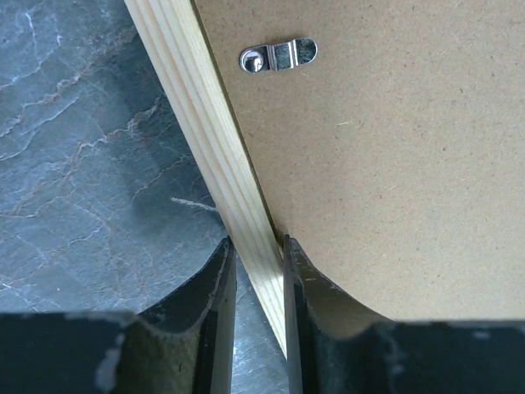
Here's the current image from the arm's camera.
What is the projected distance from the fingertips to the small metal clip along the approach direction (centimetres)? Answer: 3.1
